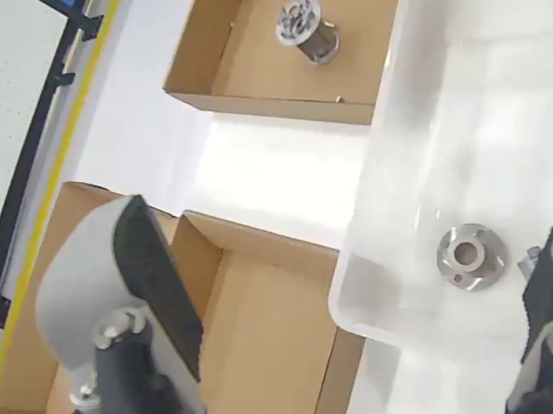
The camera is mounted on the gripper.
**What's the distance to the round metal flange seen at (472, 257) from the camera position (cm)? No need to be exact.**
Depth: 33 centimeters.

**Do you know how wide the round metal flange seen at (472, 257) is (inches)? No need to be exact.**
Best guess: 2 inches.

